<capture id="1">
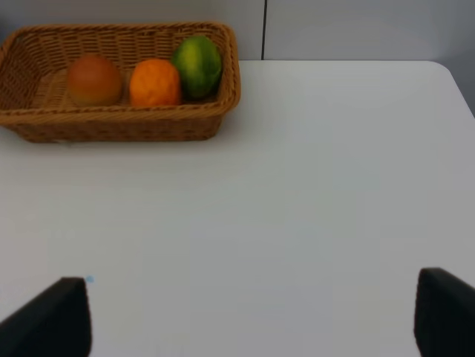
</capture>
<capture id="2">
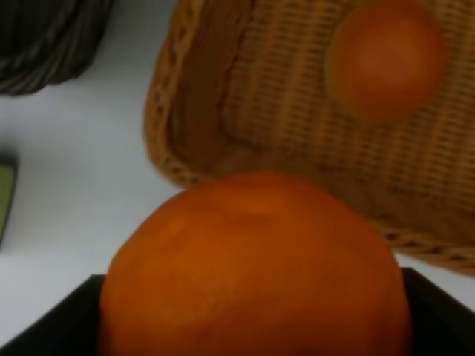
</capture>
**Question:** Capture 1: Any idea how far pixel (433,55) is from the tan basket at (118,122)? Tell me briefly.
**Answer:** Just about 18.0 in.

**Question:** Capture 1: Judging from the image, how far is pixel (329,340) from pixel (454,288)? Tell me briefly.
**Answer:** I get 11.7 in.

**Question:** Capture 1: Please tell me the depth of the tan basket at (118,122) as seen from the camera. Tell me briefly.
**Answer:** 19.4 in from the camera.

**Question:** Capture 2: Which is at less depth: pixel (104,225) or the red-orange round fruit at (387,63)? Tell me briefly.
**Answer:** The red-orange round fruit at (387,63) is closer.

